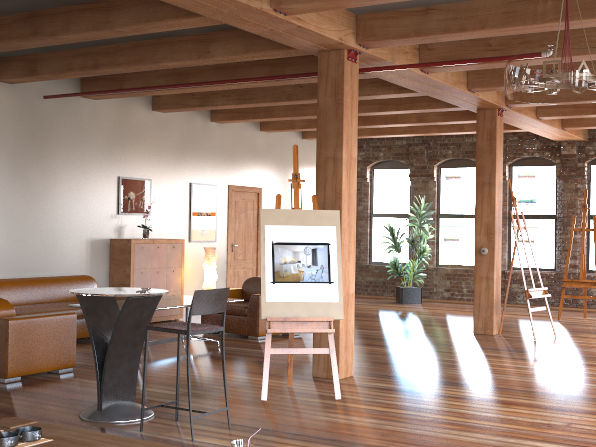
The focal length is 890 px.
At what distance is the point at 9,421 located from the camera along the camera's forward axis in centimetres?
380

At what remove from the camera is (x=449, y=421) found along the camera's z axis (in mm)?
6524

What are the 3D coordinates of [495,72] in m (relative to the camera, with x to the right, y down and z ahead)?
(2.35, -1.80, 10.52)

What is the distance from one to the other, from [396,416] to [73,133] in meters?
6.96

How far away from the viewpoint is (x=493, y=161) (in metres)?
12.0

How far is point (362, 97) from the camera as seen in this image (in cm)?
1153

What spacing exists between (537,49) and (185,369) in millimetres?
4703

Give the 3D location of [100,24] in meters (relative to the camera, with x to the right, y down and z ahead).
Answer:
(-1.75, -1.76, 7.84)

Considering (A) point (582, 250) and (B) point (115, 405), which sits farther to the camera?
(A) point (582, 250)

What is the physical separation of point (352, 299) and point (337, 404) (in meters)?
1.54

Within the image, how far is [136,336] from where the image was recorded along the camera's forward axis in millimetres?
6544

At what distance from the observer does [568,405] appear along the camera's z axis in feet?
23.6

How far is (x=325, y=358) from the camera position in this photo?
8298 mm

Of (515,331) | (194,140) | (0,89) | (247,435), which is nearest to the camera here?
(247,435)

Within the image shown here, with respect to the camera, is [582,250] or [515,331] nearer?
[515,331]

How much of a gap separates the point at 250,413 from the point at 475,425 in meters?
1.66

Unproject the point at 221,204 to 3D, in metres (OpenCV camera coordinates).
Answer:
(-1.28, -0.32, 14.80)

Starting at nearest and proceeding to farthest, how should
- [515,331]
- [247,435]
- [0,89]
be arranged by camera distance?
[247,435], [0,89], [515,331]

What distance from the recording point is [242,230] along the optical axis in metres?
15.4

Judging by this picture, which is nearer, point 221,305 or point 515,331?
point 221,305

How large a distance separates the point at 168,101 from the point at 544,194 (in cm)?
759

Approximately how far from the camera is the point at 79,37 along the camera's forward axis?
8.16m

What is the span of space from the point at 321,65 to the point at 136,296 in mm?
3187
